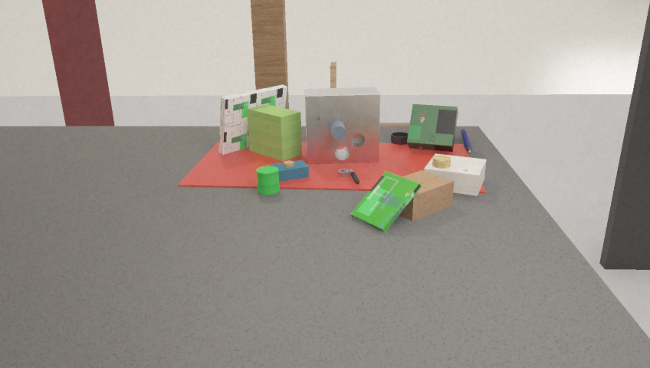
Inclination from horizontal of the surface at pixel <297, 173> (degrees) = 90
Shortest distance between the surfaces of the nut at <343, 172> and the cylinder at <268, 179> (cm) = 10.7
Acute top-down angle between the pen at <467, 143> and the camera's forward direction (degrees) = 9
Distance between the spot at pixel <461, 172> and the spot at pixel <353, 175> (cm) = 16.9
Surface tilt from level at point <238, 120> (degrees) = 79
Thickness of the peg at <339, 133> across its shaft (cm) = 2.4
